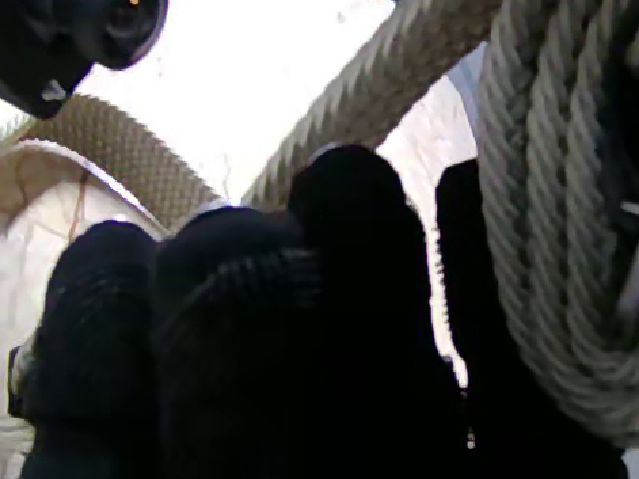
**Question:** What's the distance from my viewpoint to the belt at (592, 190)? Report lengths in centimeters. A rough figure will do.
**Answer:** 9 cm

**Question:** camera distance: the spot at (457, 23) less than the spot at (255, 15)?
**Answer:** Yes

**Question:** I want to know how far the spot at (550, 354) is from the camera. Report lengths in centimeters. A rough figure will do.
**Answer:** 10 cm

**Question:** Quick one: depth of the spot at (167, 128)? Report lengths in centimeters. A rough figure will do.
**Answer:** 39 cm

**Question:** Compared with the spot at (73, 447), is the spot at (23, 148) closer to the camera?
**Answer:** No

**Question:** Where along the depth axis is the spot at (284, 272), counting from the camera? Report lengths in centimeters. A rough figure will do.
**Answer:** 8 cm

